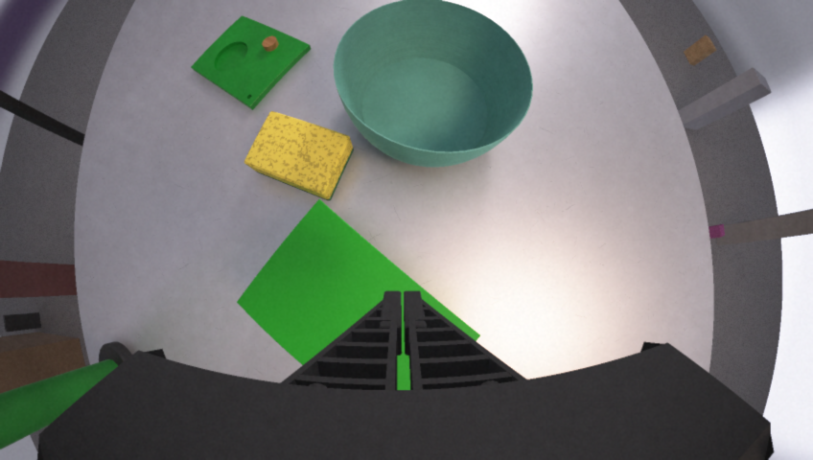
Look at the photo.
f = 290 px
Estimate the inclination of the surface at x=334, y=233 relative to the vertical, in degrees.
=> 90
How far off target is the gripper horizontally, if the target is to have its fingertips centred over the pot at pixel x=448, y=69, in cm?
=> 18.7
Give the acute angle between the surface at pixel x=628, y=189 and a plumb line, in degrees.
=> 90
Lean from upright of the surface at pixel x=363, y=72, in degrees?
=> 21
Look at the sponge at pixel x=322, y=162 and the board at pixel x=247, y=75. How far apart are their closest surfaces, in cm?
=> 4.5
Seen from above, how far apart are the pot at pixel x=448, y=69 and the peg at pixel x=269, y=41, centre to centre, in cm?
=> 21.3
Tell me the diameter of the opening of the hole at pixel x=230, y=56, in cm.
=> 5.1
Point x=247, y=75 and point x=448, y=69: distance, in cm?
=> 24.0
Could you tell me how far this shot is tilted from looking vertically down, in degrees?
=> 7
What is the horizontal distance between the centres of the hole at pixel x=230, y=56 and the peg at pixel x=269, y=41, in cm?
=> 6.0
